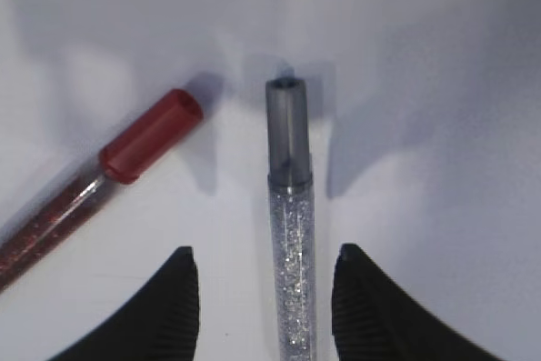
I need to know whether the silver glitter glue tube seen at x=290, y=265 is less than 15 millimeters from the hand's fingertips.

no

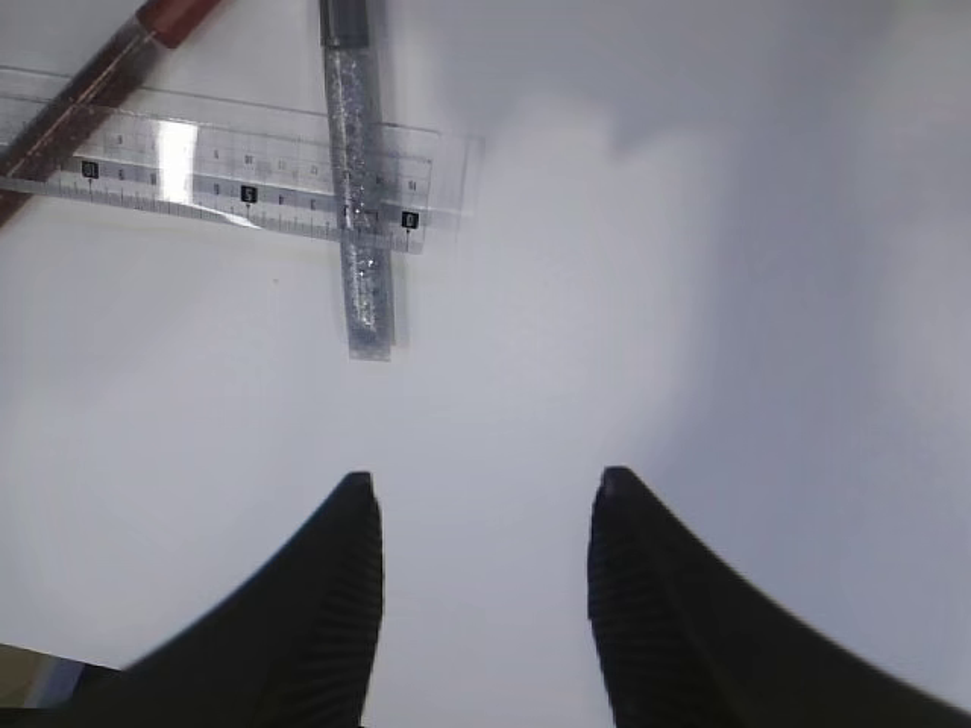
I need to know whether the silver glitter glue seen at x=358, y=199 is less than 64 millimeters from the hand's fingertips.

no

